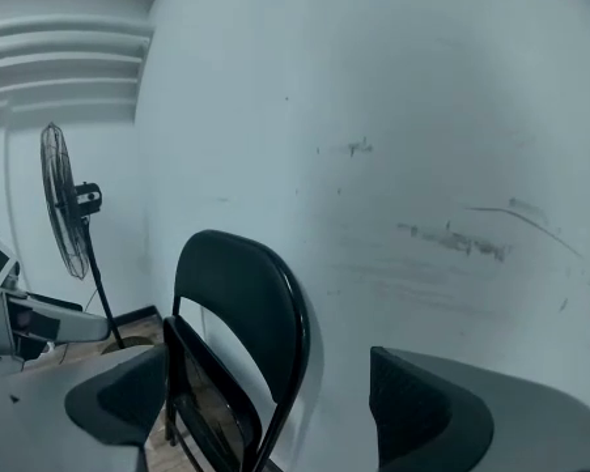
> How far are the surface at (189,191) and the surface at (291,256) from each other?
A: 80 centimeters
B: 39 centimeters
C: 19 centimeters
B
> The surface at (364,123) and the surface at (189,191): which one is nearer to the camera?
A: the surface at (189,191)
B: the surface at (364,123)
B
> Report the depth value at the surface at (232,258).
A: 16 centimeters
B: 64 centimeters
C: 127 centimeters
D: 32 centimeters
D
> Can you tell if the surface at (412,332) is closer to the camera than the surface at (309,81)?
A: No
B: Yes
B
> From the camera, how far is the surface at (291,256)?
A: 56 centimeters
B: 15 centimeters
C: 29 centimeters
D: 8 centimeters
C
